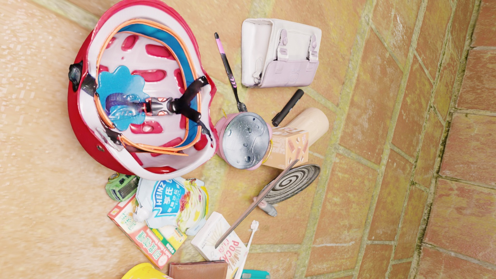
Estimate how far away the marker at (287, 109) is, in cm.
90.2
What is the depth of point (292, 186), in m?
0.87
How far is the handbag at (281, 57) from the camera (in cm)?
79.2
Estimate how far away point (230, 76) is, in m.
0.72
